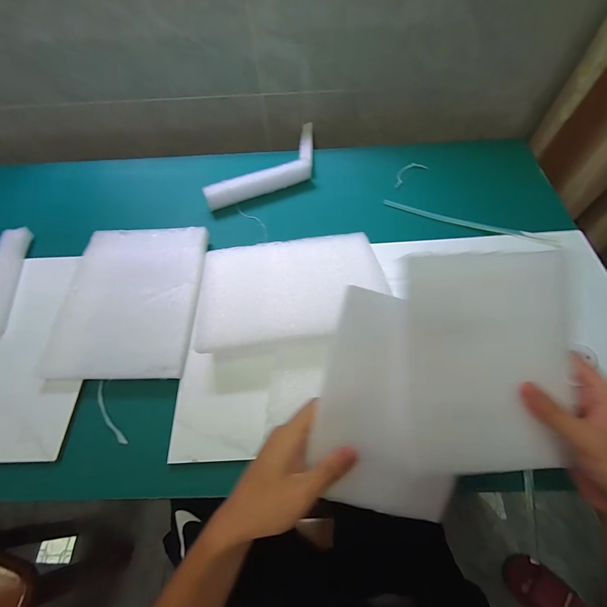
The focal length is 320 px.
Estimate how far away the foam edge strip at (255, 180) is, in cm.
59.6
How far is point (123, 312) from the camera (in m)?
0.447
